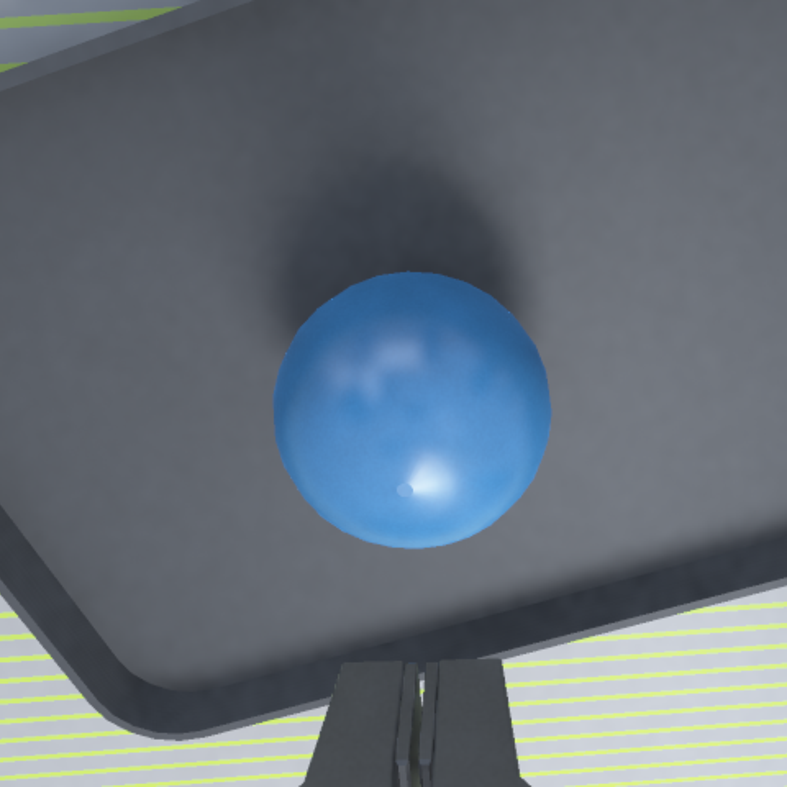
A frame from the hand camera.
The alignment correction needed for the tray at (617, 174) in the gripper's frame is 4.2 centimetres to the right and 3.6 centimetres up.
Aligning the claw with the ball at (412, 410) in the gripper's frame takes 0.7 centimetres to the left and 0.6 centimetres up.
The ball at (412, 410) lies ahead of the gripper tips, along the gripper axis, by 6.8 centimetres.
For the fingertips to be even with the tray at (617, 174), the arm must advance 13.2 centimetres.
